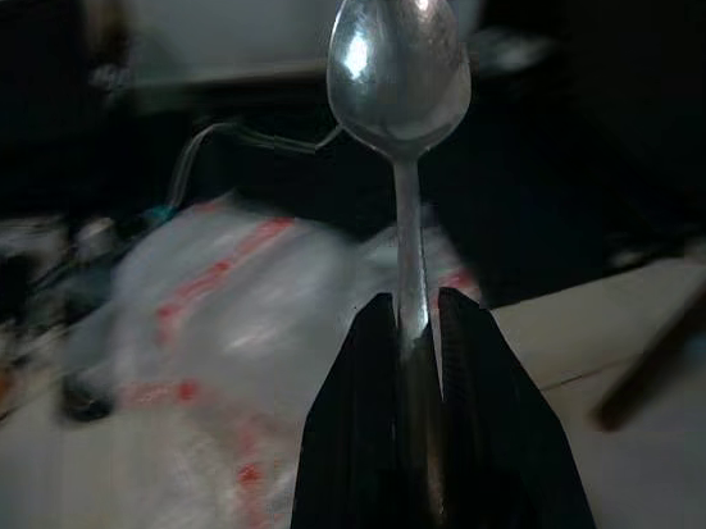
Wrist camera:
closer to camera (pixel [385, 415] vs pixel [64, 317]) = pixel [385, 415]
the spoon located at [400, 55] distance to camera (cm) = 12.8
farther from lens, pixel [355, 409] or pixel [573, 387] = pixel [573, 387]
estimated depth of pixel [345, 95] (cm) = 13.2
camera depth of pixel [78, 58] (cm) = 100.4
